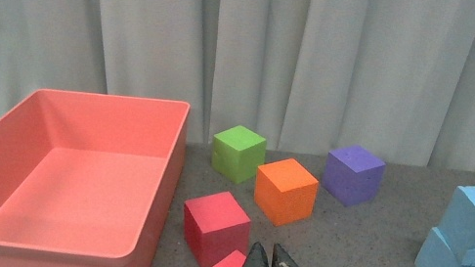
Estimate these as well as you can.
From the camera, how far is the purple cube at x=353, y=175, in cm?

Roughly 54.5 centimetres from the viewpoint.

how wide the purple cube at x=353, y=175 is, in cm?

8.0 centimetres or so.

